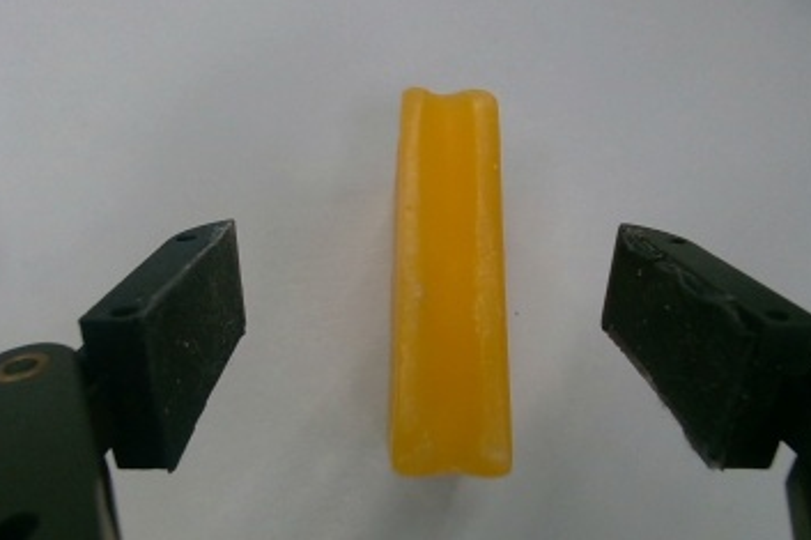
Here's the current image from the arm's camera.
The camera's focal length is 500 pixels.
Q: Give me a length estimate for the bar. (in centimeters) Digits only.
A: 10.4
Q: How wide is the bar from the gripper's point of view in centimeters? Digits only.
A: 2.9
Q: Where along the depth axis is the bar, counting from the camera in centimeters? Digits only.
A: 13.0
